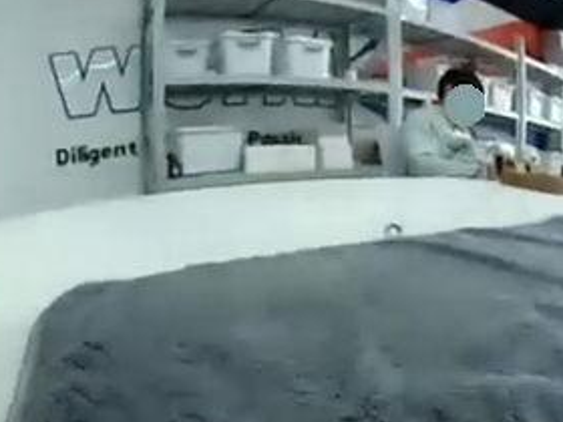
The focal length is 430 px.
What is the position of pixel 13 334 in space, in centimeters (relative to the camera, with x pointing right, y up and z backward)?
(-18.8, -7.4, -24.5)

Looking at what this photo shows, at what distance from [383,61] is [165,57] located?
1839 mm

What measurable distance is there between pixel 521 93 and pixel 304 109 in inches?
77.38

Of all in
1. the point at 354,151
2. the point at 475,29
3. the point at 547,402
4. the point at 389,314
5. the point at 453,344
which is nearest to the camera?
the point at 547,402

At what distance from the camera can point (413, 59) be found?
11.527 ft

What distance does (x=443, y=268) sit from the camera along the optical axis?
1.115 feet

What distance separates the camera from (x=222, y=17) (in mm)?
2751

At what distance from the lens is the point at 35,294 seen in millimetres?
328

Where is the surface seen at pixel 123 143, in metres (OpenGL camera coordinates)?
(-1.004, 0.468, -2.606)

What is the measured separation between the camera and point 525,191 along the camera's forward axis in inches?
45.61

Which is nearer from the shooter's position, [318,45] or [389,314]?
[389,314]

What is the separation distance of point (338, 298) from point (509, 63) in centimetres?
421.4

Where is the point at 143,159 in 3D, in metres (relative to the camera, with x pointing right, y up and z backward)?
(-0.886, 0.359, -2.672)

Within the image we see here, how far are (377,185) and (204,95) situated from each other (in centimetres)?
198.1

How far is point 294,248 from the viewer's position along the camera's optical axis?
43.9 centimetres

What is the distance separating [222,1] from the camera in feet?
7.84

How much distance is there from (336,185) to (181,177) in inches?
56.74

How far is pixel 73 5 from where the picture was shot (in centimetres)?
232.5

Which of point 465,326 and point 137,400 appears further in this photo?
point 465,326

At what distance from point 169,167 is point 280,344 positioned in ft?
7.88

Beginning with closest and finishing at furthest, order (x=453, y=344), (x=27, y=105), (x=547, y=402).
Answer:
(x=547, y=402) < (x=453, y=344) < (x=27, y=105)

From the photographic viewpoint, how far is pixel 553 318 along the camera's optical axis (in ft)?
0.75
